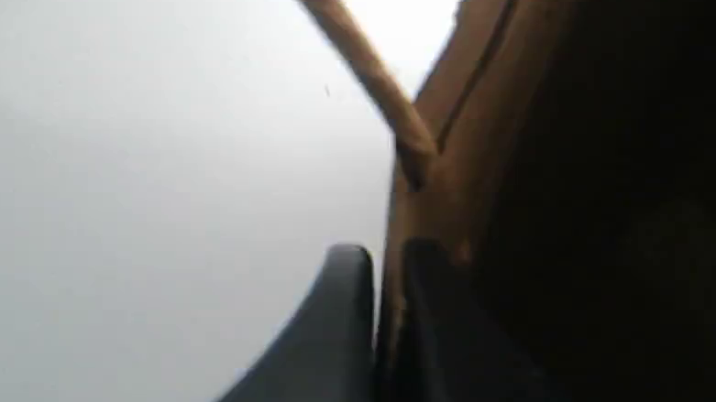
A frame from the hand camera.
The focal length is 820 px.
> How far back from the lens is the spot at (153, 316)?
32.2 cm
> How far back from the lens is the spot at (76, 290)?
31.3 cm
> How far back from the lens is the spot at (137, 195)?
32.6 cm
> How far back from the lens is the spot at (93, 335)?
31.4 cm
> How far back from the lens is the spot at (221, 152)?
34.0 cm
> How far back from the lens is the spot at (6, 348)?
30.2 cm
